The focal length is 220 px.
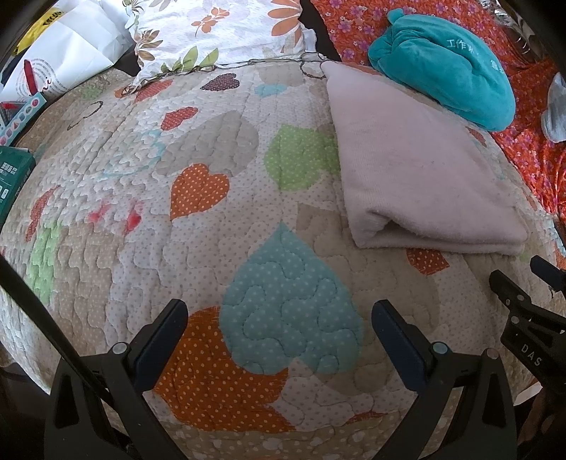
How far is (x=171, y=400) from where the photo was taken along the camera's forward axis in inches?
3.53

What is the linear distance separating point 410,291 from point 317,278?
6.5cm

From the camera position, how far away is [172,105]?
27.1cm

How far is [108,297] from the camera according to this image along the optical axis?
0.383ft

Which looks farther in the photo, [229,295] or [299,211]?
[299,211]

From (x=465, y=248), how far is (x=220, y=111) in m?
0.311

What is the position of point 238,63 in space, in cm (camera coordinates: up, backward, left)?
(35.3, -33.3, 8.7)

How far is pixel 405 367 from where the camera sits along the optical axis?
64 millimetres

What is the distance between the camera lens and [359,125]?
151 millimetres

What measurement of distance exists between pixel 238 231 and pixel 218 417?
12.2 cm

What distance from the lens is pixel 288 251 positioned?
5.47 inches

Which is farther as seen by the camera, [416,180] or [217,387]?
[416,180]

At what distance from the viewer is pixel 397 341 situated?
2.94 inches

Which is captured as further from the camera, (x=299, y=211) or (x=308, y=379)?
(x=299, y=211)

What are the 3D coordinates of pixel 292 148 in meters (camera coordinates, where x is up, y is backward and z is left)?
(0.084, -0.194, -0.011)

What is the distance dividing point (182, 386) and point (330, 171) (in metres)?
0.193

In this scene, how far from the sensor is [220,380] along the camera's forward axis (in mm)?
100
